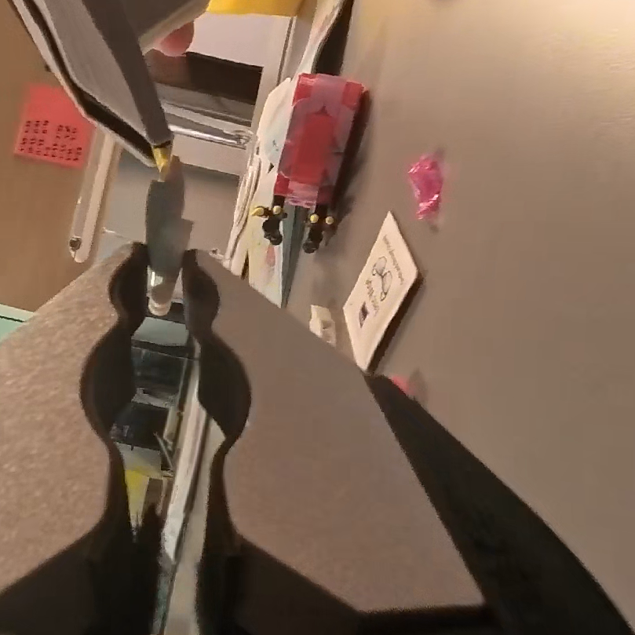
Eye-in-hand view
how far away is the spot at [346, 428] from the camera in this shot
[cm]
Around 9.0 cm.
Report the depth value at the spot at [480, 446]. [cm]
It's roughly 17.5 cm from the lens.
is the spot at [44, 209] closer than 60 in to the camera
yes
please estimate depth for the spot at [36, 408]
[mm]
Close to 82 mm.
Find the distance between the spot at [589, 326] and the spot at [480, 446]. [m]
Just about 0.043 m.
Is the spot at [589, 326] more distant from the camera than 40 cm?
no
